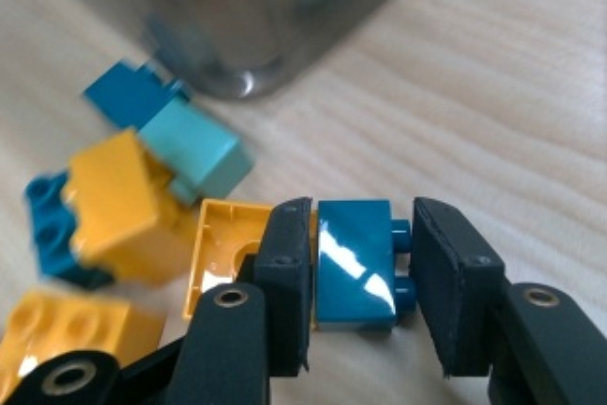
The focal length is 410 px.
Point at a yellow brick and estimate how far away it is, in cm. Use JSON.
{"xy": [132, 239], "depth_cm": 9.7}
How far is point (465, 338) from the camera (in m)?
0.07
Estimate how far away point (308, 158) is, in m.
0.14
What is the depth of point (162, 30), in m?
0.12
